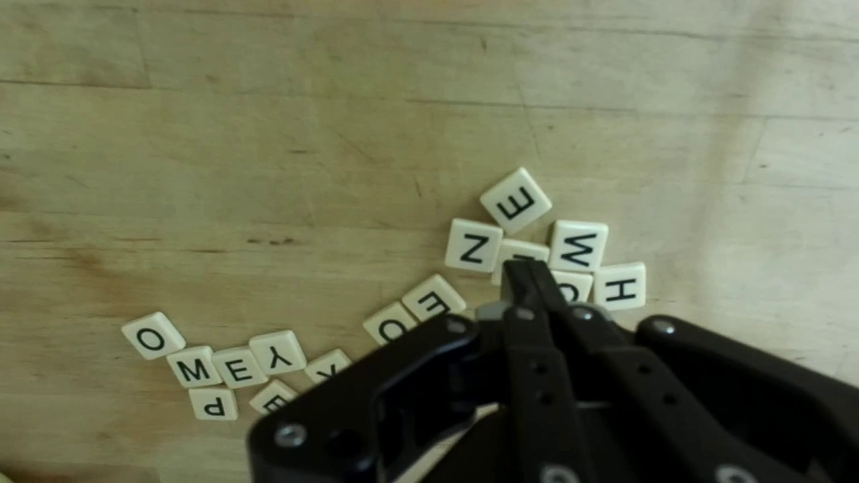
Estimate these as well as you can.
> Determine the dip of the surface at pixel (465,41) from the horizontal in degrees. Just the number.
0
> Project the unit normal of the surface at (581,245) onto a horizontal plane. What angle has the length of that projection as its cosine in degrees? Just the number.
88
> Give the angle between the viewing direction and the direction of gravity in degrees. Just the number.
28
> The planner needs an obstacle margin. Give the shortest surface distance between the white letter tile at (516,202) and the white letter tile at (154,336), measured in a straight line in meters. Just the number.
0.137
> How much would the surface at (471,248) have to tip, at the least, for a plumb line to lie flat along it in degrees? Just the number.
90
